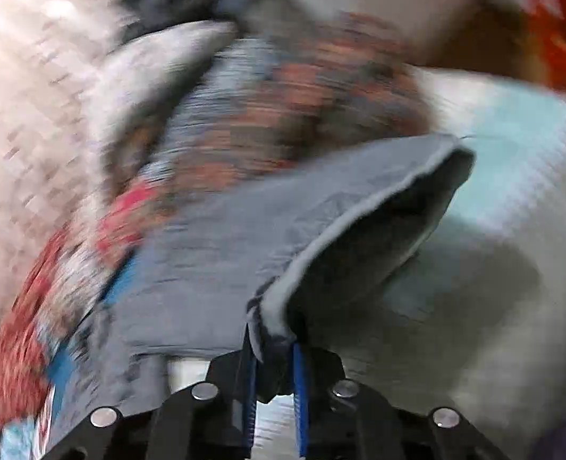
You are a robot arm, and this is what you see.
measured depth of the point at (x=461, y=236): 19.1 cm
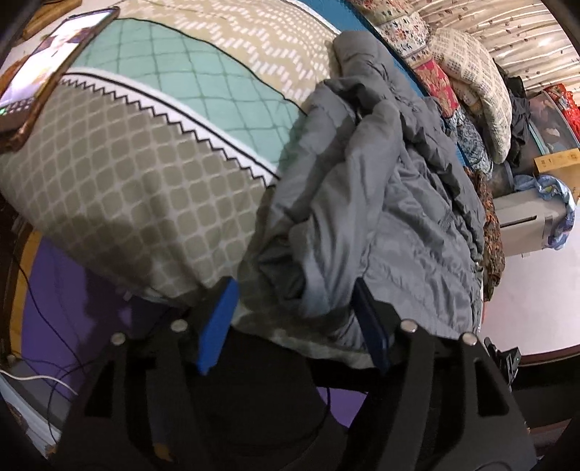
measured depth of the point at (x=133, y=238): 8.7 cm
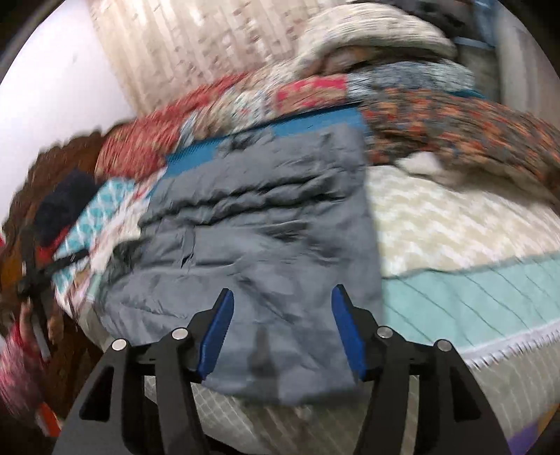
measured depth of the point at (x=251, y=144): 45.6 cm
